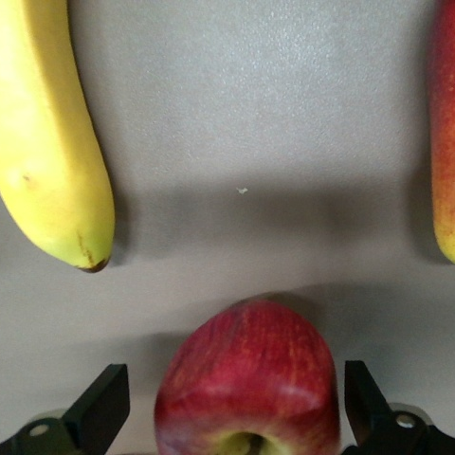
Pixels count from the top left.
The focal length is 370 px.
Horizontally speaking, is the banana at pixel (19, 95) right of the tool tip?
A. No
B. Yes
A.
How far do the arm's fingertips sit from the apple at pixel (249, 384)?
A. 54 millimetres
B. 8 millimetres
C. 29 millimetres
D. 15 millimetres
A.
